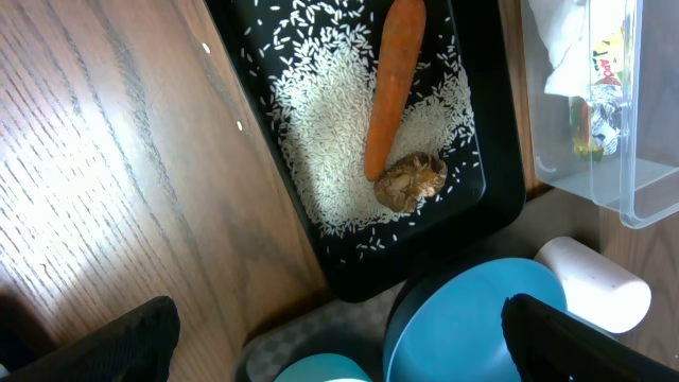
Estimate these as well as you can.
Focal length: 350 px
the white cup @ 607,292 offset left or right of the fingertips ... Right by 24.5 cm.
the light blue cup @ 324,364 offset left or right of the fingertips ... Left by 1.6 cm.
the carrot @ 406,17 offset left or right of the fingertips ... Right by 4.4 cm.
the shallow black tray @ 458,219 offset left or right of the fingertips ... Right by 11.1 cm.
